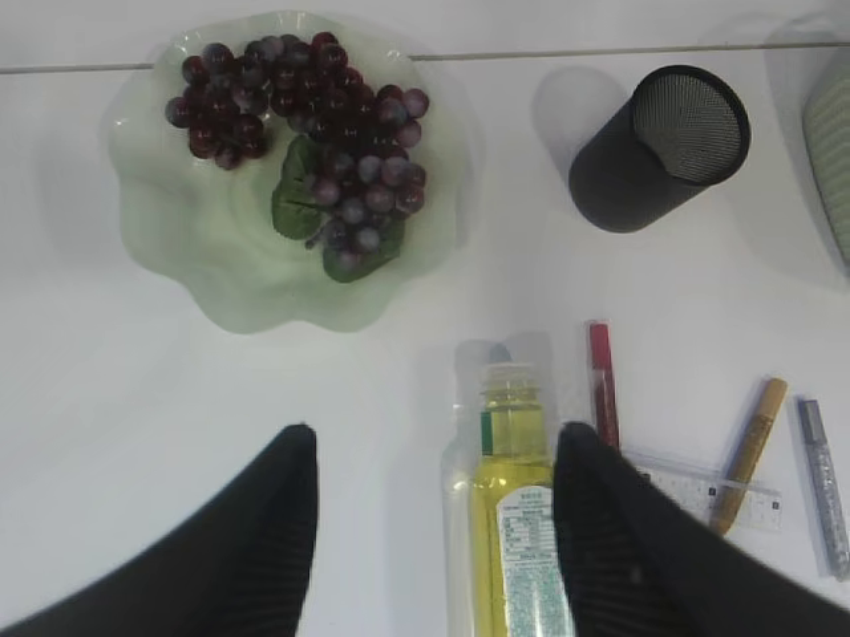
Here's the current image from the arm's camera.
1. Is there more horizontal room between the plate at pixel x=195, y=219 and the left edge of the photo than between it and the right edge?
no
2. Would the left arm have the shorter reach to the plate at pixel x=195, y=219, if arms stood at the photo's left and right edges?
yes
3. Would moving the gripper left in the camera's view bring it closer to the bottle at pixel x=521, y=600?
no
